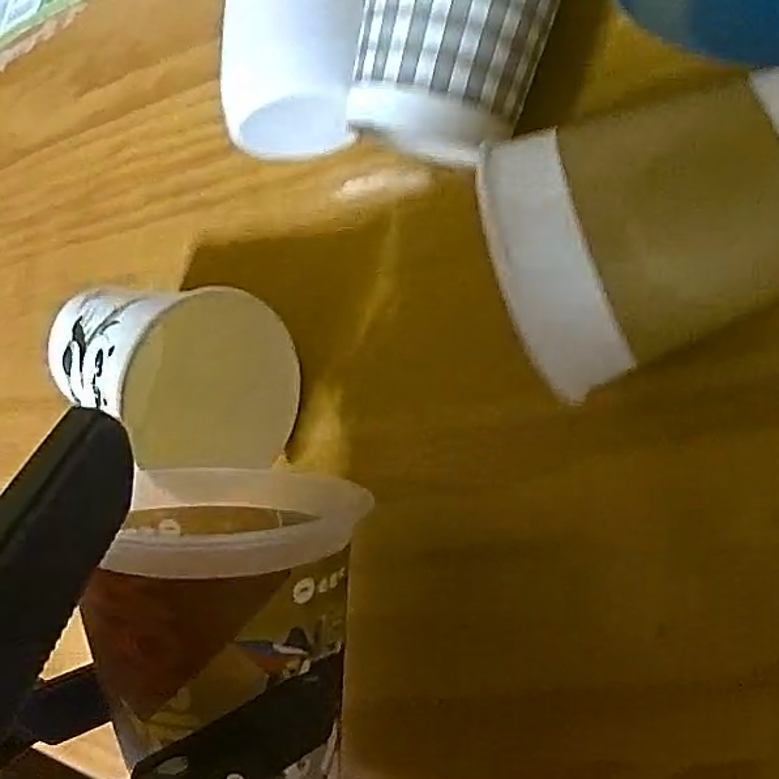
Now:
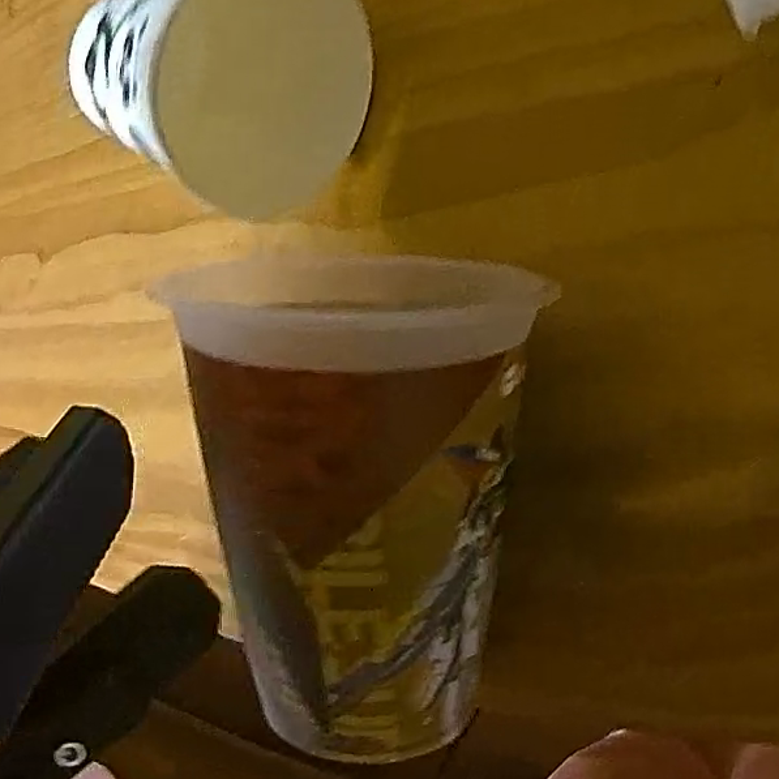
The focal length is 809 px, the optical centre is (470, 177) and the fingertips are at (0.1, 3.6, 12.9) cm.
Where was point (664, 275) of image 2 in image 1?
[515, 576]
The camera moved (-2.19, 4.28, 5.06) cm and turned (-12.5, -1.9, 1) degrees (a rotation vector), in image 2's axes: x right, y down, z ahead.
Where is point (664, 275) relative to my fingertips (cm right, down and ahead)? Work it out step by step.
In image 1: (515, 576)
Lens distortion: large, but it mostly cancels out here
With the camera's turn undone = (515, 576) rotated by (12.5, 1.9, -1) degrees = (543, 375)
Parallax in x = 543 - 664 = -121 px
Pixels from centre = 543 - 470 = 73 px
Depth = (focal length × move right - pixels from centre × move ahead) / parallax = (809 × (-2.19) - 73 × 5.06) / (-121) = (-1771.71 - 369.38) / (-121) = -2141.09 / (-121) = 17.7 cm
Right of the camera ≈ 4.4 cm
Down from the camera ≈ 2.2 cm
From the fingertips = (right, down, depth) - fingertips = (4.4, 2.2, 17.7) - (0.1, 3.6, 12.9) = (4.3, -1.4, 4.8) cm
Between the fingers? no
